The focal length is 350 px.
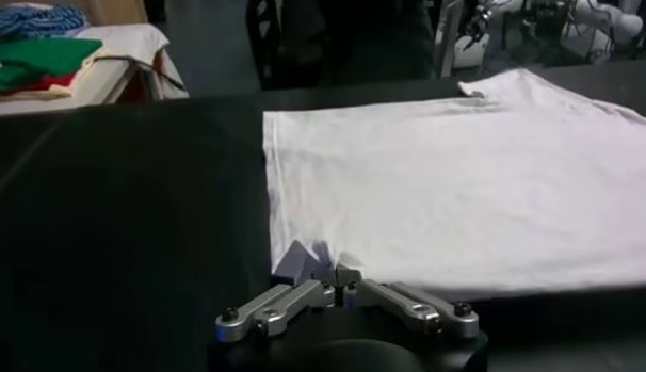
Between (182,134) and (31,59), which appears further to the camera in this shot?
(31,59)

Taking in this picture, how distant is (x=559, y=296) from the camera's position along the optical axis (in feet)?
0.955

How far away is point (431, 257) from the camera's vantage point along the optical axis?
12.12 inches

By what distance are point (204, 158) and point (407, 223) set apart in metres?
0.275

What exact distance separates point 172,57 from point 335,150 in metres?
3.359

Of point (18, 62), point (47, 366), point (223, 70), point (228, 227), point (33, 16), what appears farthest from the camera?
point (223, 70)

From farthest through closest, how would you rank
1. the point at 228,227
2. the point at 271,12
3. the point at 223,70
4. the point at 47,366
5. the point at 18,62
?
the point at 223,70 → the point at 271,12 → the point at 18,62 → the point at 228,227 → the point at 47,366

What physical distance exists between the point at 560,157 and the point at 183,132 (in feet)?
1.673

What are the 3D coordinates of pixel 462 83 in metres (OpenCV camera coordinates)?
(0.245, -0.180, 0.617)

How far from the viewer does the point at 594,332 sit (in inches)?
10.48

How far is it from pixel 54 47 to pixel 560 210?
0.940 meters

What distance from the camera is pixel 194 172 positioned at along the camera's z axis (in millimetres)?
436

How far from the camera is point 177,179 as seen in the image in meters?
0.425

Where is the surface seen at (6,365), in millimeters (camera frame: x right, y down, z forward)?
(-234, 132, 254)

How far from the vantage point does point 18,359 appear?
0.842 feet

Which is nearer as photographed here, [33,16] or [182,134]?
[182,134]

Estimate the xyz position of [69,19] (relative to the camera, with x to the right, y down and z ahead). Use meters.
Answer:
(-0.683, -0.447, 0.936)

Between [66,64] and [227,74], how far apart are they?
235.1 centimetres

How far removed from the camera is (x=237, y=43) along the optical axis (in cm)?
354.3

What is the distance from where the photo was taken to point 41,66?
0.605 m

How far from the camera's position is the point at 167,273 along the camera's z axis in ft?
1.036

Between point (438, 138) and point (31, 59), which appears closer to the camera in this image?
point (438, 138)

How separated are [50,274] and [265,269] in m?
0.199
